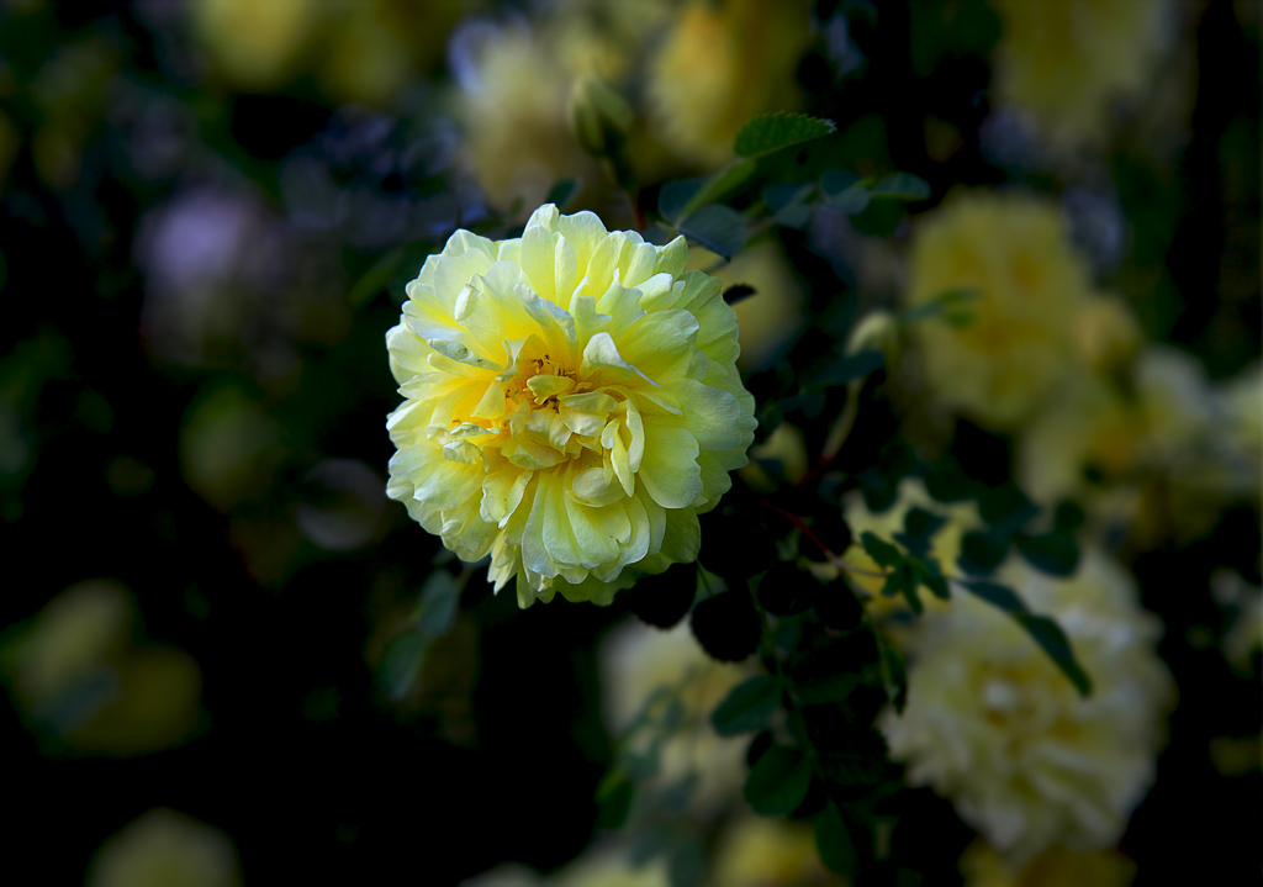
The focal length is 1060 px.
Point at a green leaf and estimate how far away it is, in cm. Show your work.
Pixel: (778, 133)
Edge pixels: (733, 143), (833, 121)
Size in the image = sqrt((833 - 733)^2 + (143 - 121)^2) = 102 px
Real size: about 1.3 cm
Depth = focal length * real size / size in the image = 1060 * 1.3 / 102 = 13.5 cm
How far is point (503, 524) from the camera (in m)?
0.11
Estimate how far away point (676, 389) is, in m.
0.11
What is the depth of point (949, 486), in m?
0.17
